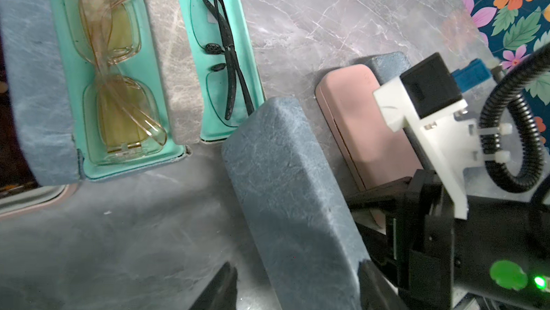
- To get my fingers lined up with the pink case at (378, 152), which way and how far do I move sideways? Tell me briefly.
- About 0.075 metres right.
- distance camera the pink case
Tell me briefly.
- Around 0.231 metres.
